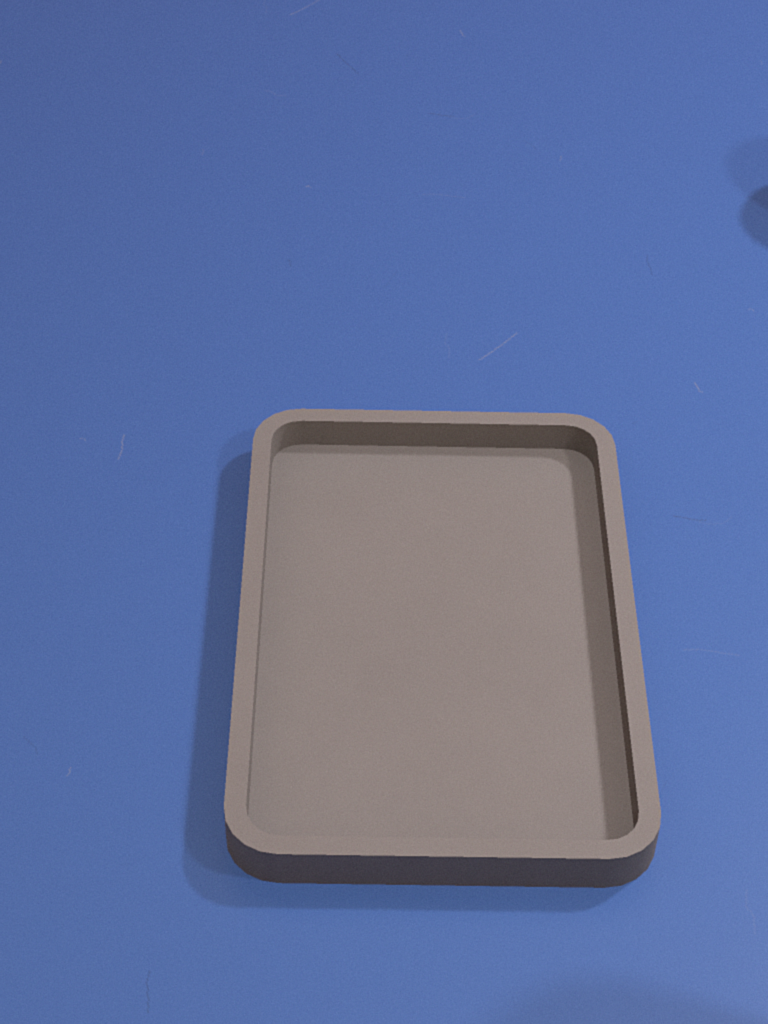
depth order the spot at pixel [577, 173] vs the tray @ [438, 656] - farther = the spot at pixel [577, 173]
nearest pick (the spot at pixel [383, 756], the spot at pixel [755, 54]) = the spot at pixel [383, 756]
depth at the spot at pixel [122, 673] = 0.594 m
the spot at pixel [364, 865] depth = 0.533 m
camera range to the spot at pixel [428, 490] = 0.652 m
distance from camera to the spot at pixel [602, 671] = 0.595 m
